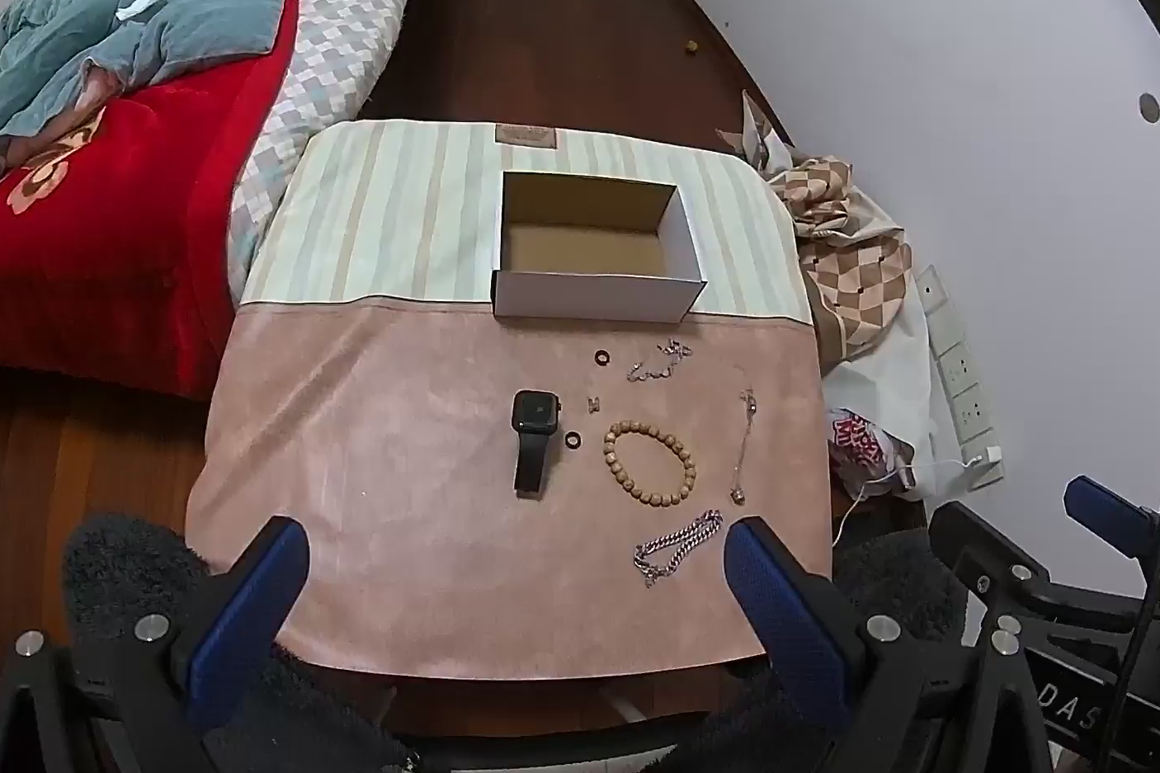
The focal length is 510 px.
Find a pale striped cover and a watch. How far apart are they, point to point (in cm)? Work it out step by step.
Pale striped cover: pixel (392, 208), depth: about 51.5 cm
Watch: pixel (534, 409), depth: about 37.8 cm
Offset in the image plane: about 25.1 cm
Depth offset = 51.5 - 37.8 = 13.7 cm
Distance = sqrt(offset in the image plane^2 + depth offset^2) = sqrt(25.1^2 + 13.7^2) = 28.6 cm
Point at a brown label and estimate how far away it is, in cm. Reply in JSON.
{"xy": [506, 134], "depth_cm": 57.8}
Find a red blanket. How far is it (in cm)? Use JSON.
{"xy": [89, 267], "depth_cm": 45.7}
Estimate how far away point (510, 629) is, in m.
0.35
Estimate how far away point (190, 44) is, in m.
0.54
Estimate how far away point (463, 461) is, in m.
0.41
